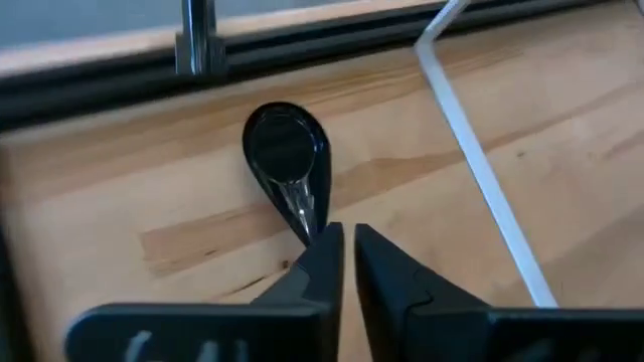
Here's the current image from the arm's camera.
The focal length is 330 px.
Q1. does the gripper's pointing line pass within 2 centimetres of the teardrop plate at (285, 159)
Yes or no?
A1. no

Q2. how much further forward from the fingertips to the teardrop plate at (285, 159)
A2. 9.4 centimetres

